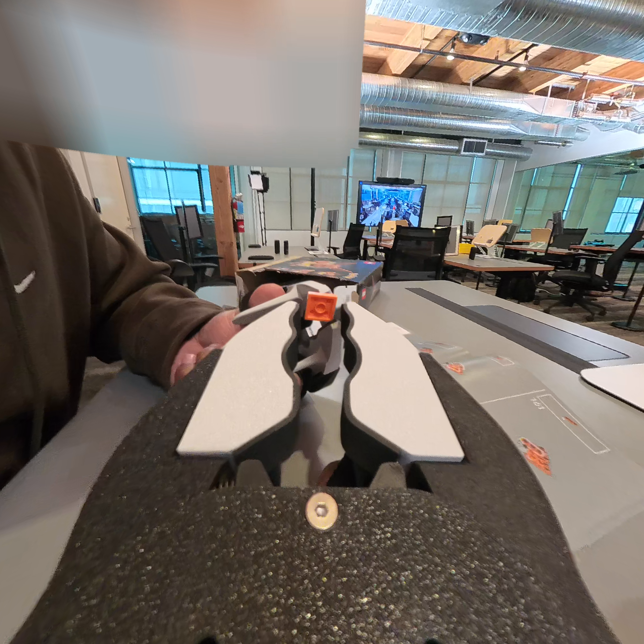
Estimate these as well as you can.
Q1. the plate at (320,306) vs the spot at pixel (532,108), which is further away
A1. the spot at pixel (532,108)

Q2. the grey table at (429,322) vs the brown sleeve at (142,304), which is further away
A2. the grey table

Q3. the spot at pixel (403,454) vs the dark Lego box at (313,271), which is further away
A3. the dark Lego box at (313,271)

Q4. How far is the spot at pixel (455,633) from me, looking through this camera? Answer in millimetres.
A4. around 38 mm

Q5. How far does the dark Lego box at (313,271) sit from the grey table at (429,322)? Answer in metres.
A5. around 0.250 m

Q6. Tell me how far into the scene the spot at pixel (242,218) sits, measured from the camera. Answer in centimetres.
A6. around 284.9 cm

